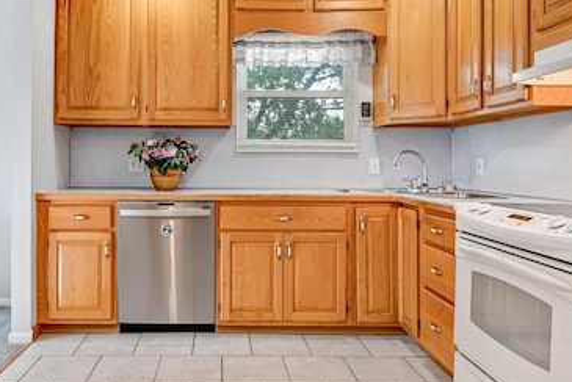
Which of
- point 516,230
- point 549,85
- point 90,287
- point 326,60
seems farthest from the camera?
point 326,60

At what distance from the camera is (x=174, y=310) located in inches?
116

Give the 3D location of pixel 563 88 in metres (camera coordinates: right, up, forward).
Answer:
(1.25, 0.48, 2.35)

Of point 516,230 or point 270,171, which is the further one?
point 270,171

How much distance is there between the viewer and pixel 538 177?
277 cm

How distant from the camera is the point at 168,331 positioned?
118 inches

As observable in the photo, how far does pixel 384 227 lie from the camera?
3089mm

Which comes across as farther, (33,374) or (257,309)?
(257,309)

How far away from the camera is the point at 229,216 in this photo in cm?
295

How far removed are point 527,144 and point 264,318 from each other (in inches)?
72.2

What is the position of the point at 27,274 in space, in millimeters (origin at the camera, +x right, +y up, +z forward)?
(-1575, -512, 2702)

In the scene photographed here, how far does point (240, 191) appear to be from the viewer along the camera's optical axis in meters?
3.10

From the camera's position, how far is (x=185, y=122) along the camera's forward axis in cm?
314

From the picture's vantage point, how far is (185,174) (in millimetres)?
3439

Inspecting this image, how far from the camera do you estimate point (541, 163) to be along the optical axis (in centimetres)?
274

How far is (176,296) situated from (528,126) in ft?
7.48

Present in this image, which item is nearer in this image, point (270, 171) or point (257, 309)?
point (257, 309)

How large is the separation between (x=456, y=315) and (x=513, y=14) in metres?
1.45

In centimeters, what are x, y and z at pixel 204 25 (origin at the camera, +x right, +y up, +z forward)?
(-56, 112, 308)

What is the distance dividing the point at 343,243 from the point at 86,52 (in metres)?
2.12

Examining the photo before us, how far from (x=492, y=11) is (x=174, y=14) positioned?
1.89 meters

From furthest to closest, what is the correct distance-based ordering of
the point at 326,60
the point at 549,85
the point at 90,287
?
the point at 326,60 > the point at 90,287 > the point at 549,85

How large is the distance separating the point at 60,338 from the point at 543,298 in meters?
2.54
